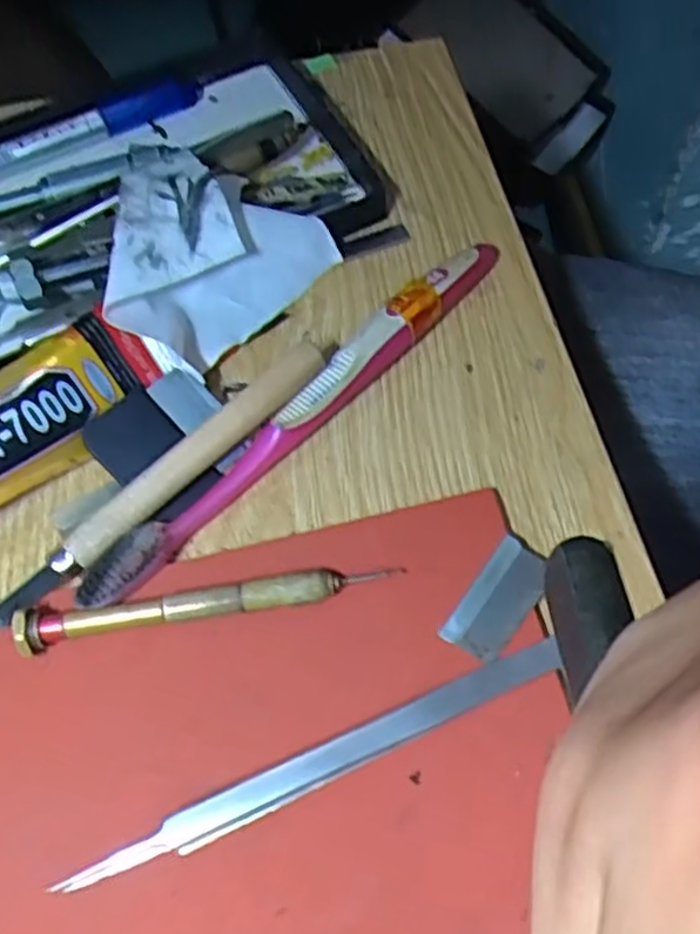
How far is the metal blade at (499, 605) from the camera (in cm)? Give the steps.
Edge pixels: (534, 551), (465, 650)
True span parallel to the image plane ≈ 3.7 cm
Span in pixels = √((534 - 465)² + (650 - 551)²) = 121 px
Focal length ≈ 790 px
Distance from the camera = focal length × true span / span in pixels = 790 × 3.7 / 121 = 24.2 cm
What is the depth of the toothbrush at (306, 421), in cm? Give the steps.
Edge pixels: (83, 607), (489, 243)
True span parallel to the image plane ≈ 18.4 cm
Span in pixels = √((489 - 83)² + (607 - 243)²) = 545 px
Distance from the camera = focal length × true span / span in pixels = 790 × 18.4 / 545 = 26.7 cm
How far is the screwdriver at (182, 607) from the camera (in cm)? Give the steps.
Edge pixels: (11, 638), (400, 567)
True span parallel to the image plane ≈ 11.7 cm
Span in pixels = √((400 - 11)² + (638 - 567)²) = 395 px
Distance from the camera = focal length × true span / span in pixels = 790 × 11.7 / 395 = 23.4 cm
